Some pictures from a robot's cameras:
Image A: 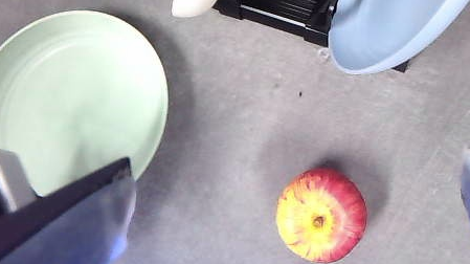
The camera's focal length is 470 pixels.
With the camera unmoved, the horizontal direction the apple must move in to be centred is left.
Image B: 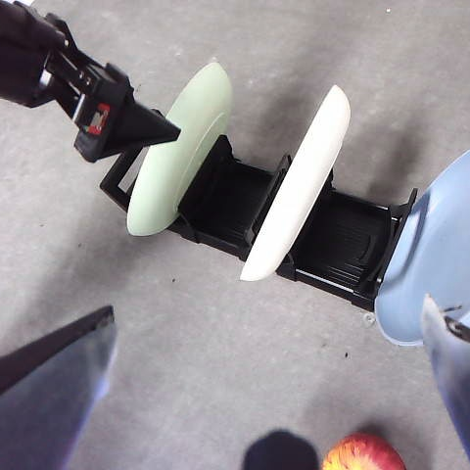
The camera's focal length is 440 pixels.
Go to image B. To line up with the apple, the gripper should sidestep right.
